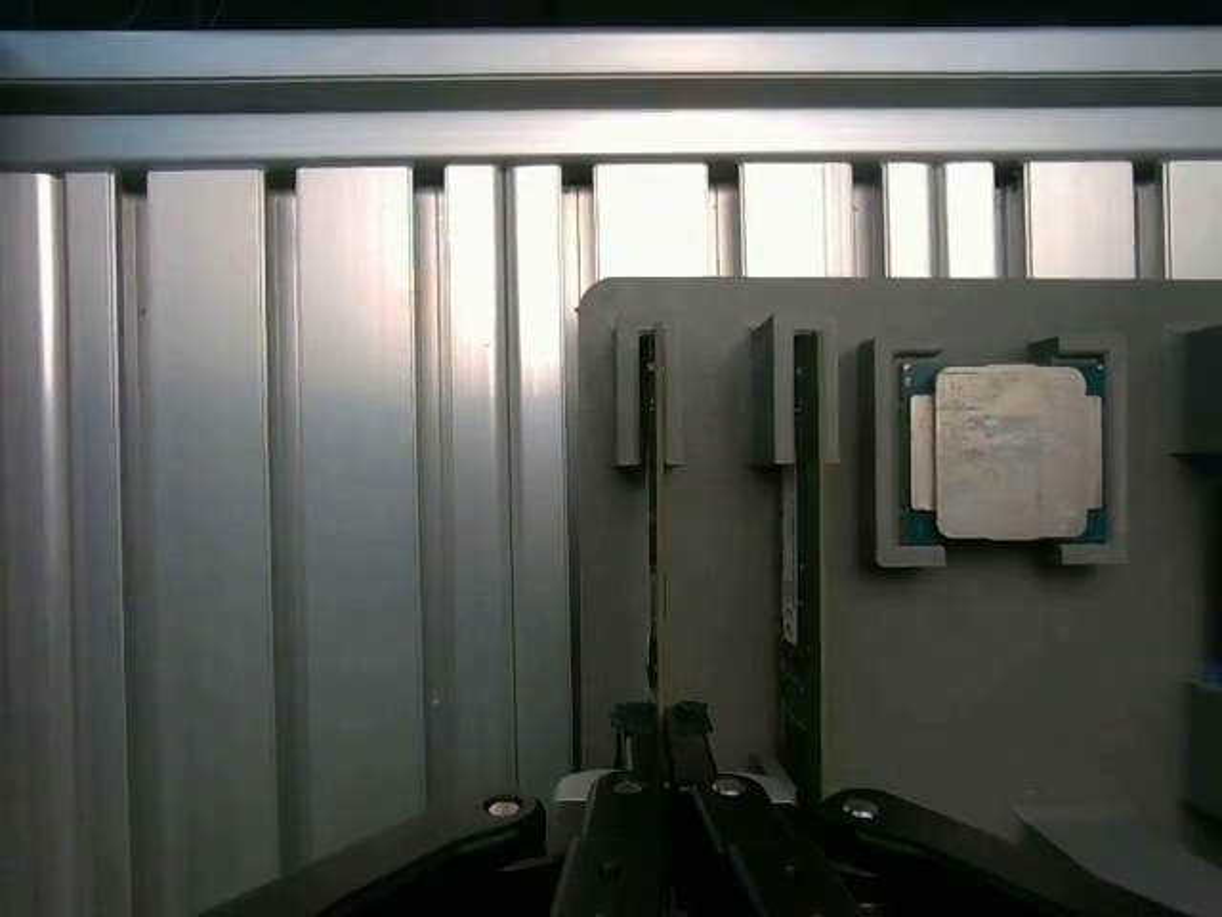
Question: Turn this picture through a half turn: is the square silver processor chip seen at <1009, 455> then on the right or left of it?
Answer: left

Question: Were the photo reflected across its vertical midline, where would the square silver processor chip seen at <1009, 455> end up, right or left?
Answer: left

